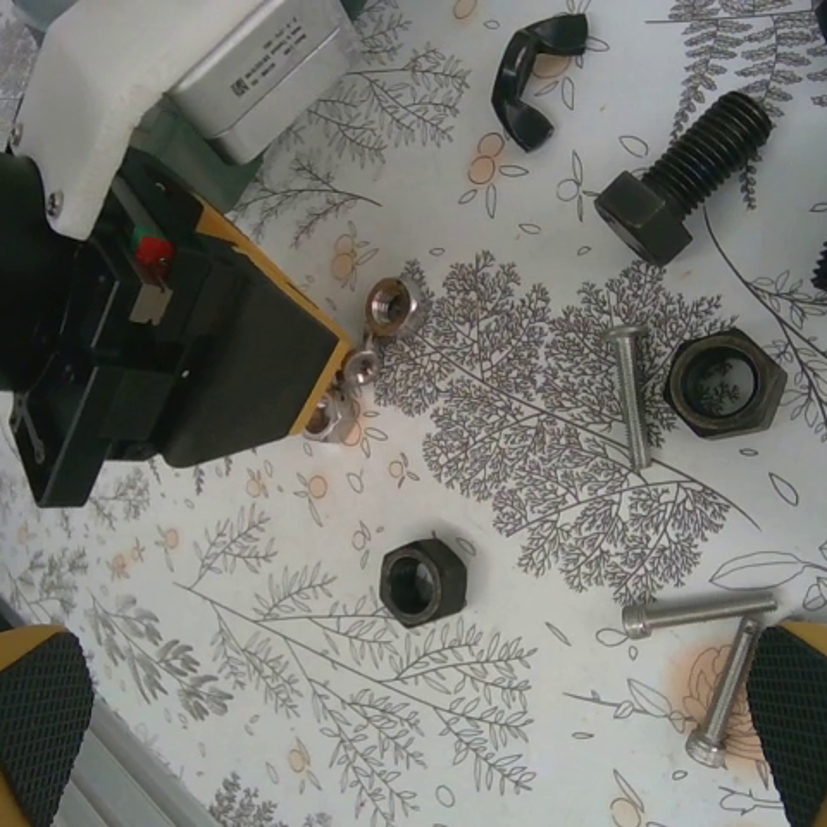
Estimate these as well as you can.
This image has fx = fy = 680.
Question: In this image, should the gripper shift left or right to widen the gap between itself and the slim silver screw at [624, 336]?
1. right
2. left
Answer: 2. left

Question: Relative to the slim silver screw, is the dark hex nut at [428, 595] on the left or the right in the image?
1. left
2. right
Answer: 1. left

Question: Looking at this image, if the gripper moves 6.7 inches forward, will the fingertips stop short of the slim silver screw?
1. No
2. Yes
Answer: 1. No

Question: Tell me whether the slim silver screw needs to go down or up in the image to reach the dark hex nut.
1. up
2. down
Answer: 2. down

